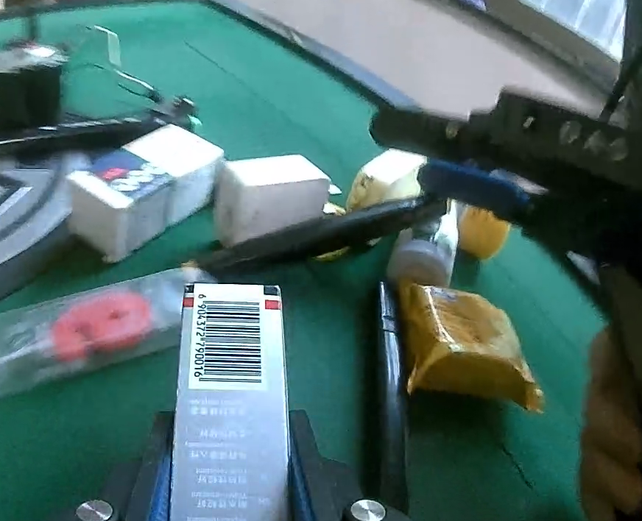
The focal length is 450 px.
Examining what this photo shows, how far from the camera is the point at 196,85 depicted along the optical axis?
381 millimetres

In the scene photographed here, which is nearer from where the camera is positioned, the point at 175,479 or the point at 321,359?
the point at 175,479

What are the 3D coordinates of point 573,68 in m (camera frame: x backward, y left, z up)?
(-0.860, -0.602, 0.447)

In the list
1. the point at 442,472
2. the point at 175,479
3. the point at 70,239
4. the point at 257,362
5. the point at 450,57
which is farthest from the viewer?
the point at 450,57

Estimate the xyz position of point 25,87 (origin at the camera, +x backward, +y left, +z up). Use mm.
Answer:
(-241, 189, 125)

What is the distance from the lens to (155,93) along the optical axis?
34.8 centimetres

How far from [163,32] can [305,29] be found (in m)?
1.020

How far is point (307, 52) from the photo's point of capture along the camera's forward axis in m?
0.525

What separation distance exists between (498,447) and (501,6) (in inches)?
44.90

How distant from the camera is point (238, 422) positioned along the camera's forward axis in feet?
0.320

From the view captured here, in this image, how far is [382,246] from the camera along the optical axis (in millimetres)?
286

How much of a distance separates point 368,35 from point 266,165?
1.175 meters

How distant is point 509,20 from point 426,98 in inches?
12.95

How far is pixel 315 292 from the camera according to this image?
23.9 cm

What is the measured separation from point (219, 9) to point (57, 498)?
26.74 inches

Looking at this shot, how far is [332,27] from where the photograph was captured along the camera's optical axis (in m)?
1.296

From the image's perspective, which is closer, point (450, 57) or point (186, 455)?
point (186, 455)

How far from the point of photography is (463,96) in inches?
42.71

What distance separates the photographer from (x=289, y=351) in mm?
206

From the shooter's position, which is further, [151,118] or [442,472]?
[151,118]

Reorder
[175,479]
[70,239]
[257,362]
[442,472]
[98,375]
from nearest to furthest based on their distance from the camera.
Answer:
1. [175,479]
2. [257,362]
3. [98,375]
4. [442,472]
5. [70,239]

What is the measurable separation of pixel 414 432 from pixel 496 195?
0.118 m

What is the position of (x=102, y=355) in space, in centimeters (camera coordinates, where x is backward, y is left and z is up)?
(-16.4, 8.7, -3.8)
